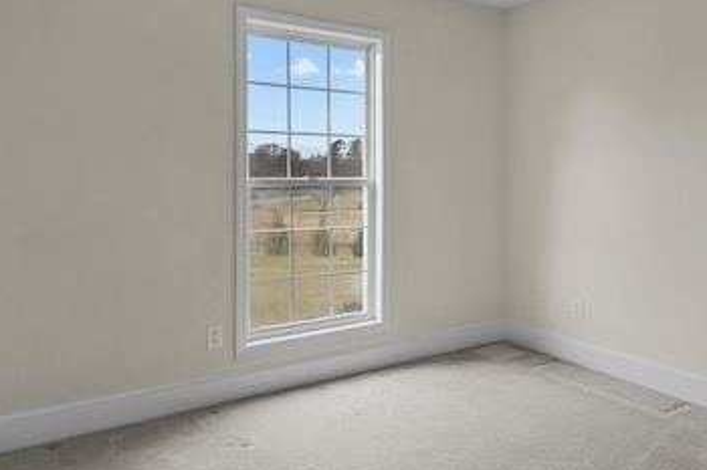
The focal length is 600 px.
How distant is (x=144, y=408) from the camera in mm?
3439

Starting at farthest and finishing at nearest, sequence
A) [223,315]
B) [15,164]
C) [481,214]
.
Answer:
1. [481,214]
2. [223,315]
3. [15,164]

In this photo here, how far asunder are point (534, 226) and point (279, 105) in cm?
208

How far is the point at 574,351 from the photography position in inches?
161

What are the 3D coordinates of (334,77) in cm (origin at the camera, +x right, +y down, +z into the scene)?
(-12, -106, 395)

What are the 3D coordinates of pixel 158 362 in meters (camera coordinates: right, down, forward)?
(-1.02, 0.66, 3.47)

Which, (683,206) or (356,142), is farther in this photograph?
(356,142)

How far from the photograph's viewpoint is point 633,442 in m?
2.88

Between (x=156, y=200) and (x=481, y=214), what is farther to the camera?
(x=481, y=214)

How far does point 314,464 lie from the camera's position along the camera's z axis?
113 inches

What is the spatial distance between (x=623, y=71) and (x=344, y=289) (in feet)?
7.70

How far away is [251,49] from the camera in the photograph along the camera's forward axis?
12.0 ft

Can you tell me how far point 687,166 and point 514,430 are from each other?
1.79 meters

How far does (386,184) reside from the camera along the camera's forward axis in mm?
4096

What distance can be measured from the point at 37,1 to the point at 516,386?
335 centimetres

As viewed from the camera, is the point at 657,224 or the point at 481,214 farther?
the point at 481,214

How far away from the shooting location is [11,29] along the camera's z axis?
296 centimetres

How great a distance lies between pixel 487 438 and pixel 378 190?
1780 millimetres

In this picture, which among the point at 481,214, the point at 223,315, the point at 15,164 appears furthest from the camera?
the point at 481,214

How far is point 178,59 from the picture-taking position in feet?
11.0

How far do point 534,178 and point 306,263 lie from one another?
71.2 inches

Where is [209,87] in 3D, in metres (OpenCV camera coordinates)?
(-0.80, -0.85, 3.45)

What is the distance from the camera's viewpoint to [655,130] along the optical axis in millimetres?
3408
